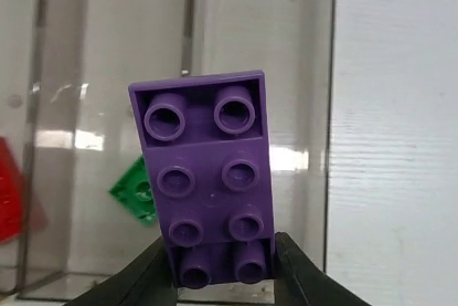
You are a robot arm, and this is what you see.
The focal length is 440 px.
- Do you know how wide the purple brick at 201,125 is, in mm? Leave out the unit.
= 31
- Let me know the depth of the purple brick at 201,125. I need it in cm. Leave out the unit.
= 10.9
